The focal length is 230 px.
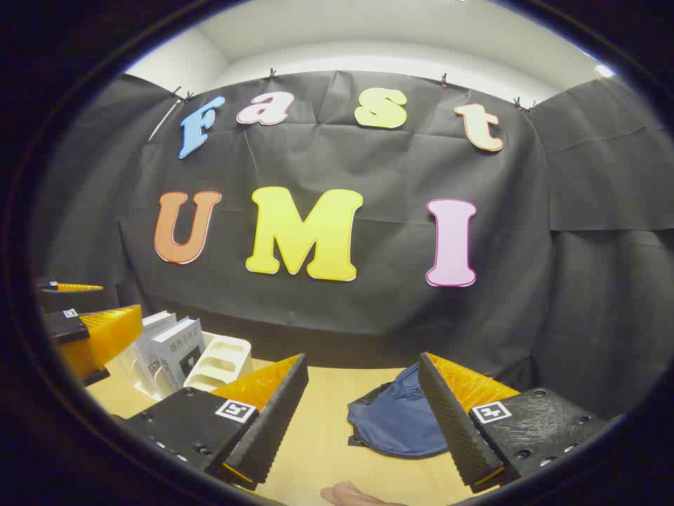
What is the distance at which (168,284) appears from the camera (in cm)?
68.2

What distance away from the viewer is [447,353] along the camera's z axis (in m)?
0.632

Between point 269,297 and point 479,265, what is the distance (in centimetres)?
70.0

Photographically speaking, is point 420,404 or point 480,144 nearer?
point 420,404

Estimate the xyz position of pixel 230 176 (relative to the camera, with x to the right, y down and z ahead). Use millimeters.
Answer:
(-419, -347, 797)

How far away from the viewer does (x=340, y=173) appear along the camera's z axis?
0.734 meters

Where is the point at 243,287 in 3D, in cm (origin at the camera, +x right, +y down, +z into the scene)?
(-32.5, 12.4, 74.6)

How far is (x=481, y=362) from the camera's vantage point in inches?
23.95

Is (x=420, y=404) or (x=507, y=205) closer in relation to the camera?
(x=420, y=404)

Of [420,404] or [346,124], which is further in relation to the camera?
[346,124]

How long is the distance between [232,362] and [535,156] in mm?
1258

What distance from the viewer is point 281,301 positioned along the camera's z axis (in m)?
0.700

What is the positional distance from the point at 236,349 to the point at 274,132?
82.9 centimetres

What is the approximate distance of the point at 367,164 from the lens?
2.386 feet

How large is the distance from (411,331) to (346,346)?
0.209m

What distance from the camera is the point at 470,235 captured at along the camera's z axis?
674 millimetres

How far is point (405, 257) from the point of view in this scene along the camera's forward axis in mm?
691

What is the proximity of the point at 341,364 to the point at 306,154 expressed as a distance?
0.804 m

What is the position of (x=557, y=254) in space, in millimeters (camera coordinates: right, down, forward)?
(789, -21, 557)

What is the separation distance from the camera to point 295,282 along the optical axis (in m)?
0.707

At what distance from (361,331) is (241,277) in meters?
0.452
